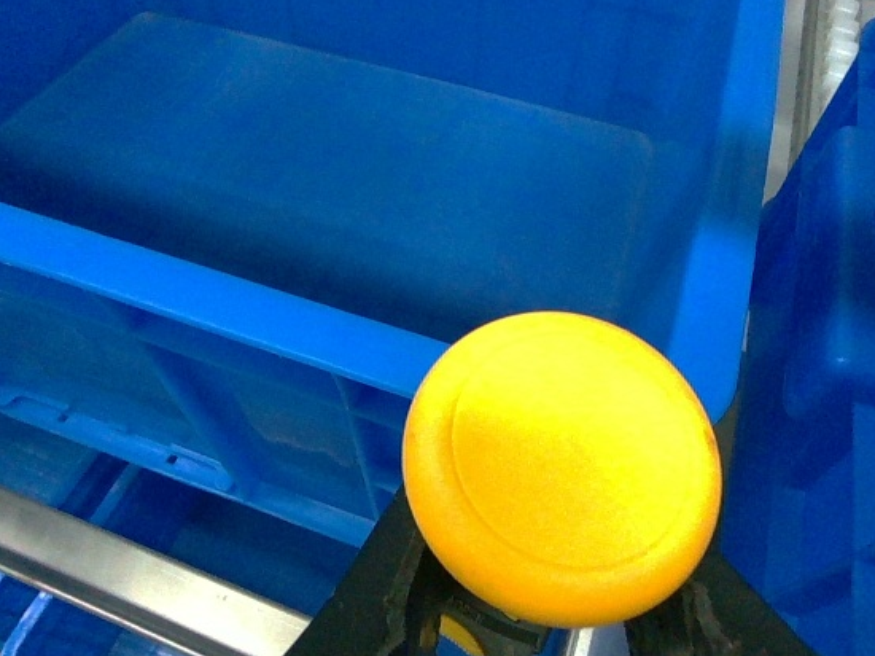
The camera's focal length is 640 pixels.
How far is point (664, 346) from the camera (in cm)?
14.9
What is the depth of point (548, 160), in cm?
41.7
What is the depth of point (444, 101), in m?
0.44
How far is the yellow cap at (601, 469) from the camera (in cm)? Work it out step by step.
True size ≈ 3.5 cm
Edges: (404, 469), (719, 469)
Size in the image = 719 - 404 = 315 px
Depth = focal length · true size / size in the image = 640 · 3.5 / 315 = 7.1 cm
